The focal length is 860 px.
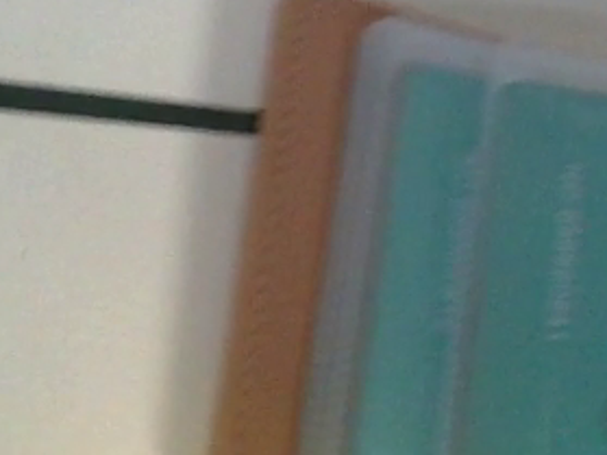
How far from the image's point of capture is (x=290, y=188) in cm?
12.8

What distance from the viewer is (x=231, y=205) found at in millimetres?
127

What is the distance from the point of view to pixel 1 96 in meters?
0.112

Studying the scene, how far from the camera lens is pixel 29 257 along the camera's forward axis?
113 millimetres

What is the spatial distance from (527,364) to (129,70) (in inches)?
2.76

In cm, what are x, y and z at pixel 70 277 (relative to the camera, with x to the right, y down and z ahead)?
(-3.1, 0.7, 11.5)

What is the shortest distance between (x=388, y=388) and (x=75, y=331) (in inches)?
1.71

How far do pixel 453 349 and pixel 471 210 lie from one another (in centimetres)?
2.0

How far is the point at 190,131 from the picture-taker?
0.124 metres

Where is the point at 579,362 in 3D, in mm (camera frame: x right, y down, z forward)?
(40, 20, 123)

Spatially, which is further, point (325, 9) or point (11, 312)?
point (325, 9)

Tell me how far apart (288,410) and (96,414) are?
2.6cm

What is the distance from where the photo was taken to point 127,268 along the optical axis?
119mm

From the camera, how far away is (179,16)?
12.4cm

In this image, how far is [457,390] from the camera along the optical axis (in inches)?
4.84

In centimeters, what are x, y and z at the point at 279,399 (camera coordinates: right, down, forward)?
(-0.3, 2.4, 12.4)

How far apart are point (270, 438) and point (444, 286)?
33mm

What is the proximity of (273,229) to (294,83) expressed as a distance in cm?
2.2

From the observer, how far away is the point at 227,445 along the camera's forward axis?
4.82 inches
